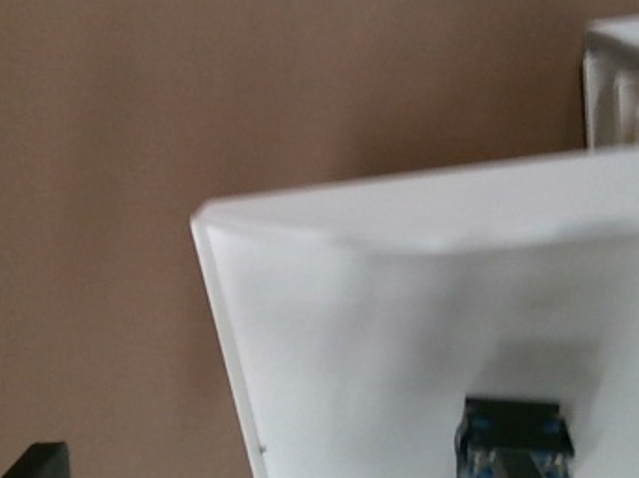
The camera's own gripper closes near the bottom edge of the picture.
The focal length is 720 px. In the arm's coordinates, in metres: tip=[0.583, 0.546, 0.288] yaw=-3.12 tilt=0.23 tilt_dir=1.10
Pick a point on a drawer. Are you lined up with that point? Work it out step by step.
Drawer: pixel (349, 365)
Where the gripper would land: (324, 308)
Gap right in the image ≈ 0.009 m
Gap up in the image ≈ -0.021 m
Image right, in the arm's axes = (cos(yaw), sin(yaw)) = (cos(-3.12), sin(-3.12)) = (-1.000, -0.022)
Image up, in the arm's axes = (-sin(yaw), cos(yaw)) = (0.022, -1.000)
Move = gap right × image right + gap up × image up = 0.009 × (-1.000, -0.022) + (-0.021) × (0.022, -1.000) = (-0.009, 0.021) m
New position = tip + move = (0.583, 0.546) + (-0.009, 0.021) = (0.574, 0.567) m
Length of the move = √((-0.009)² + 0.021²) = 0.023 m
Lined up (within 0.02 m)? 0.023 ≥ 0.02, so no
